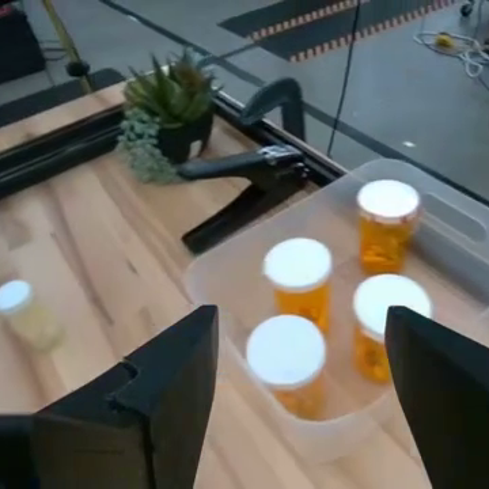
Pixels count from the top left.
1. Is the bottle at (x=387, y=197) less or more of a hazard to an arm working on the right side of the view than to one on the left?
more
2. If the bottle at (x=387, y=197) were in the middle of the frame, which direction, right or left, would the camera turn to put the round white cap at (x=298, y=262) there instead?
left
